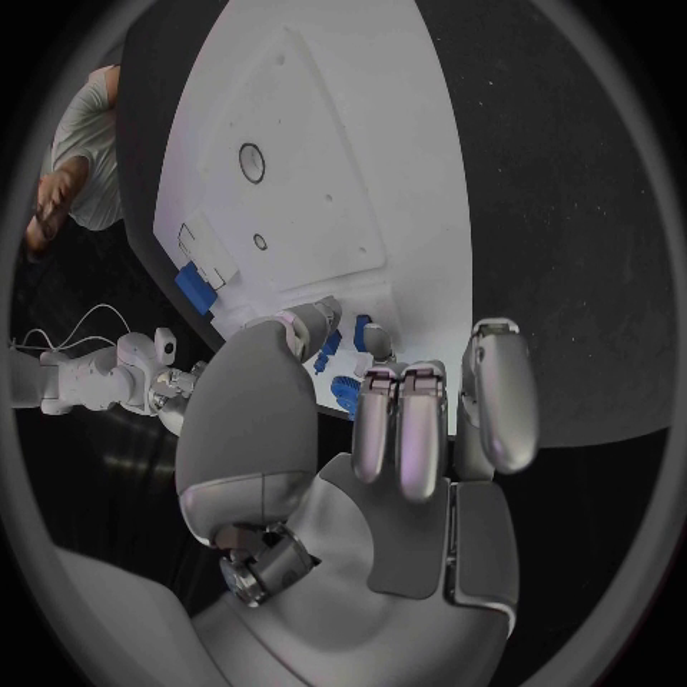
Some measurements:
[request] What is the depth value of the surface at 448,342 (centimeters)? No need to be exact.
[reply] 13 cm
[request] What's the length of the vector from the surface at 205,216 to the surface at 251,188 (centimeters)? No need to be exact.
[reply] 8 cm
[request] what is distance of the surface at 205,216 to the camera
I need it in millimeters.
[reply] 139 mm
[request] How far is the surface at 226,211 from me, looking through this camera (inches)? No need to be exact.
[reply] 5 in
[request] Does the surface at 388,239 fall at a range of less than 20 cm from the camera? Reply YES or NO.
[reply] YES
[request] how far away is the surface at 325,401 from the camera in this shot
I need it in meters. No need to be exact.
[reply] 0.32 m
